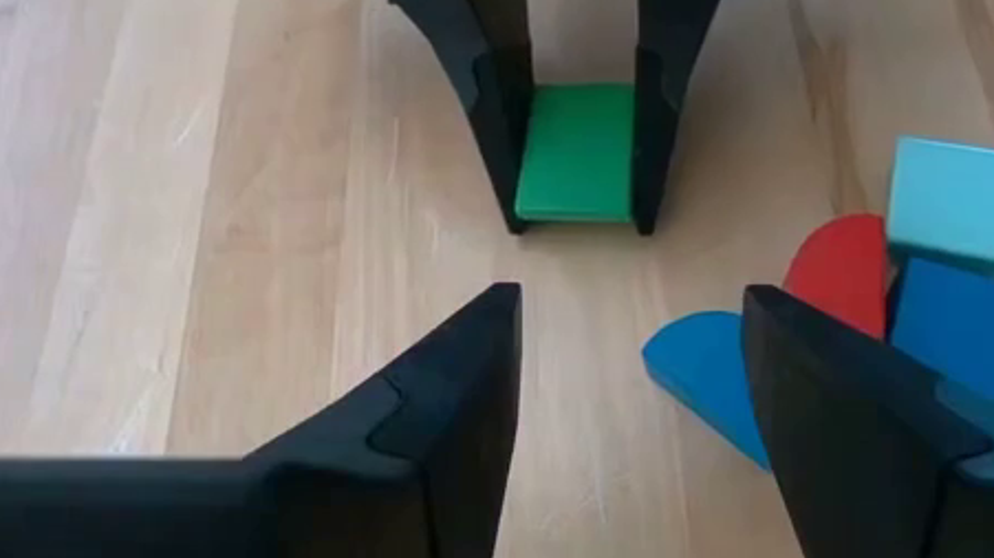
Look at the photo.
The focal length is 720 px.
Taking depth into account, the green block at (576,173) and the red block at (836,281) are 68 millimetres apart.
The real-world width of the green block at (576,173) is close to 28 millimetres.
